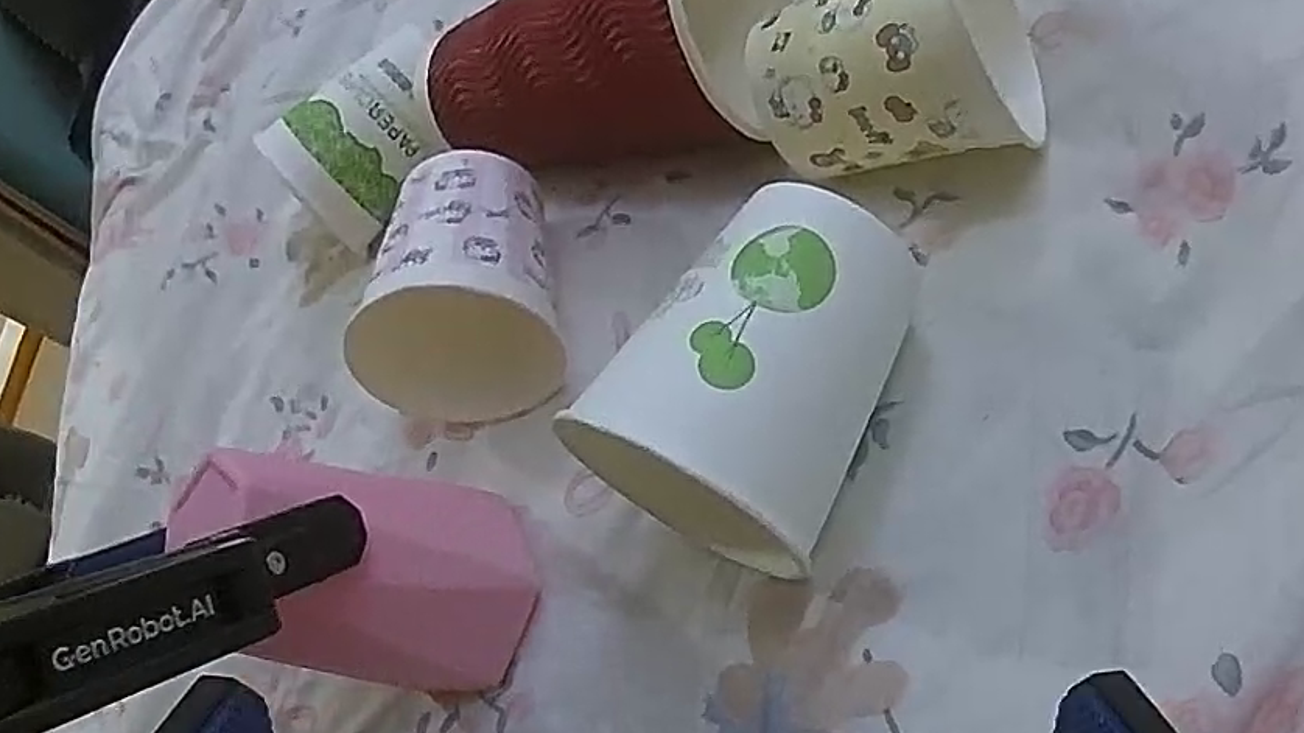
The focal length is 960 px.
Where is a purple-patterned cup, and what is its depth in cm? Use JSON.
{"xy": [453, 335], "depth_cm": 28.9}
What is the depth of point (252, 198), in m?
0.459
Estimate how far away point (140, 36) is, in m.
0.622
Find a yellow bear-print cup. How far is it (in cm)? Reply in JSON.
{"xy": [912, 61], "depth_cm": 23.1}
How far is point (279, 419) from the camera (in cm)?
38.2
